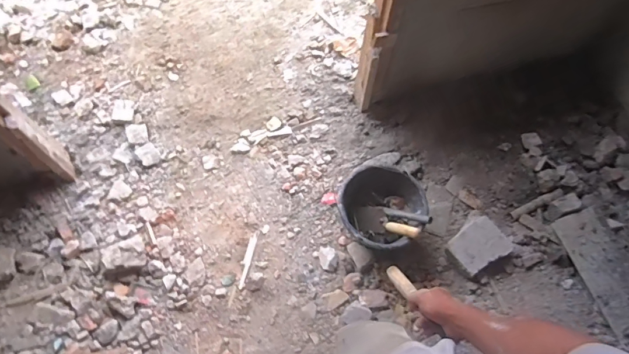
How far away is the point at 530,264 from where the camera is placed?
1341mm

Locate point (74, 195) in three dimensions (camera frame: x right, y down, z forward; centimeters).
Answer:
(-80.9, 6.2, 141.1)

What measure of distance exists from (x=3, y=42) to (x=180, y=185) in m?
0.954

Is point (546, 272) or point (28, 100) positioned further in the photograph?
point (28, 100)

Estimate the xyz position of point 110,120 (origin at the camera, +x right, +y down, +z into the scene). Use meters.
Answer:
(-0.757, -0.209, 1.551)

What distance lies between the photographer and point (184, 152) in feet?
5.005

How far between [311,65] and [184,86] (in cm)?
51.5

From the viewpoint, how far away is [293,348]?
1264 mm

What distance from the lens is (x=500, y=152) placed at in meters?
1.506

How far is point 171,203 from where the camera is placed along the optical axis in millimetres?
1438

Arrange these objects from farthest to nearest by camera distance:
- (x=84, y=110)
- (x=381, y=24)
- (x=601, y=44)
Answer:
(x=84, y=110) > (x=601, y=44) > (x=381, y=24)

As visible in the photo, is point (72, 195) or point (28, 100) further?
point (28, 100)

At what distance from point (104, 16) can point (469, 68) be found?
1.523m

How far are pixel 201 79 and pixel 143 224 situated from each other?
62.7 centimetres

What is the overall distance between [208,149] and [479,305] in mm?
1057

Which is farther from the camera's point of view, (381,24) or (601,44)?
(601,44)

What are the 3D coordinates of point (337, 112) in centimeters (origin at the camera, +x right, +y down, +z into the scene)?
(8.8, -24.7, 159.9)

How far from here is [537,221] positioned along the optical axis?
1.396 metres

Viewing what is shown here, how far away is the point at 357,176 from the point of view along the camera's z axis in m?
1.340

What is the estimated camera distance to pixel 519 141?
1517mm

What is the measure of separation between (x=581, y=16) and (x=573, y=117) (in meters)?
0.347

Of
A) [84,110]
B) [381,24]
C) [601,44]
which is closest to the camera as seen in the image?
[381,24]

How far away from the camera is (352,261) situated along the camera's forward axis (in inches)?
53.75
